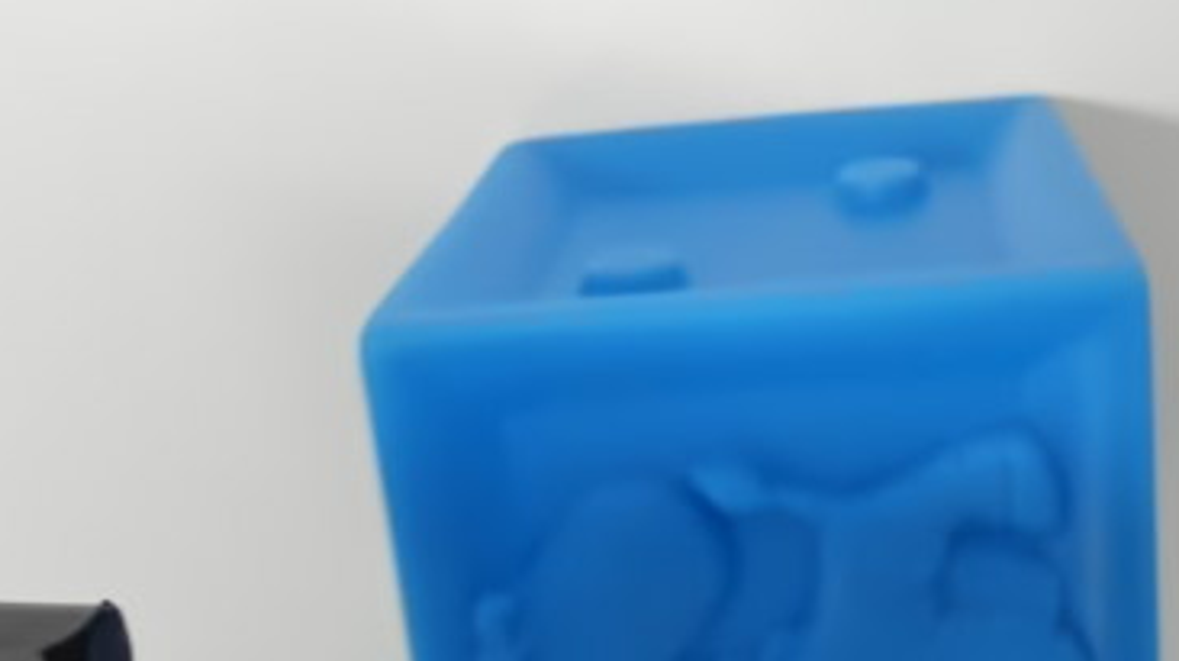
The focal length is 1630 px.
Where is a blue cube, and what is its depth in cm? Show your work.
Position in the image: (765, 414)
Edge pixels: (400, 568), (1152, 508)
Apparent span = √((1152 − 400)² + (568 − 508)²) = 754 px
Actual span ≈ 5.4 cm
Depth = focal length × actual span / apparent span = 1630 × 5.4 / 754 = 11.7 cm
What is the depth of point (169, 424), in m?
0.17
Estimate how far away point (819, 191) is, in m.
0.14
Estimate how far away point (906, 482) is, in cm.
11.7
